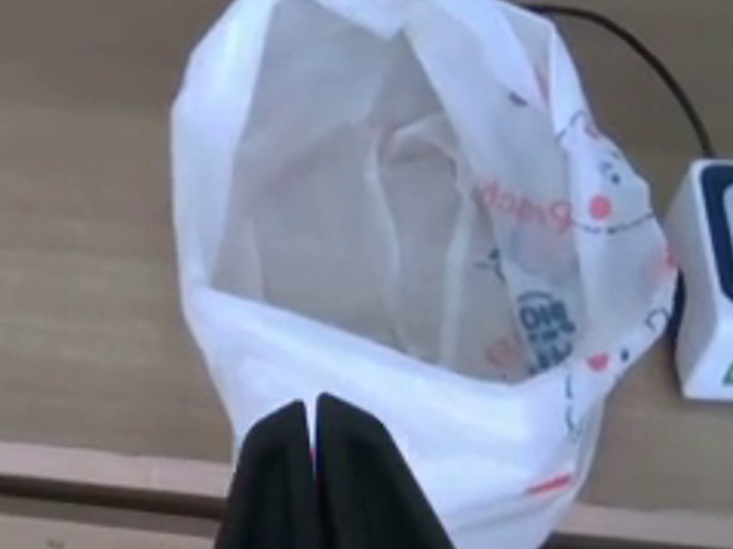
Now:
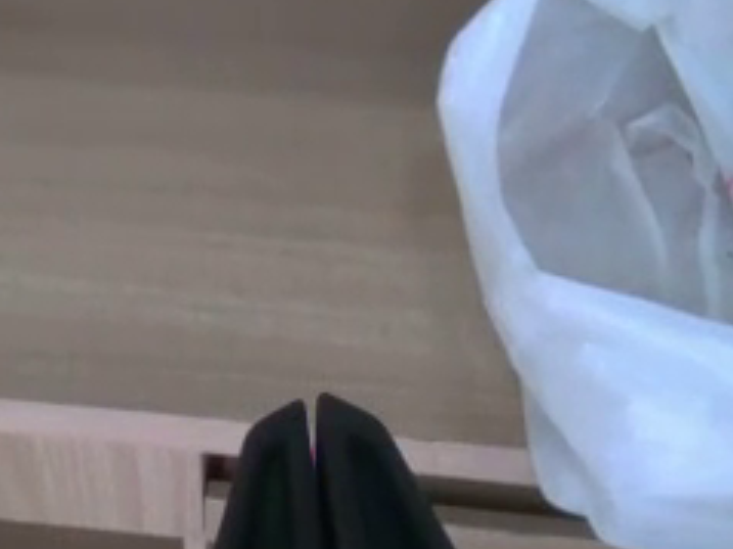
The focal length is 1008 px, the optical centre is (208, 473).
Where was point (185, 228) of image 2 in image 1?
out of view
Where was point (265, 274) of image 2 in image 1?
[5, 287]
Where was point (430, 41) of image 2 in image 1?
hidden
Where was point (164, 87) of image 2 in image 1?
out of view
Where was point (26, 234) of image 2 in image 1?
out of view
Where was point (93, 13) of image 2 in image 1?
out of view
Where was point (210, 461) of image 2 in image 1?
out of view
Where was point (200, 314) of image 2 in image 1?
out of view
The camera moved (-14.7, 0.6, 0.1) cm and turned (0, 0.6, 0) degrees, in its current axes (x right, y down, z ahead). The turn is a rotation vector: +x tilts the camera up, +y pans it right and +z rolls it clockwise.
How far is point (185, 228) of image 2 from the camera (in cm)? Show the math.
In image 1: out of view, so can't triangulate
Estimated depth ≈ 56.3 cm
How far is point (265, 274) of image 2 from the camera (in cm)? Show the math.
In image 1: (5, 287)
Lens distortion: small
With the camera's turn undone = (5, 287) rotated by (0, -0.6, 0) degrees = (-6, 287)
Parallax in x = -6 - 265 = -271 px
Pixels from centre = -6 - 208 = -214 px
Depth = (focal length × move right - pixels from centre × move ahead) / parallax = (1008 × (-14.7) - (-214) × 0.1) / (-271) = (-14817.6 - (-21.4)) / (-271) = -14796.2 / (-271) = 54.6 cm
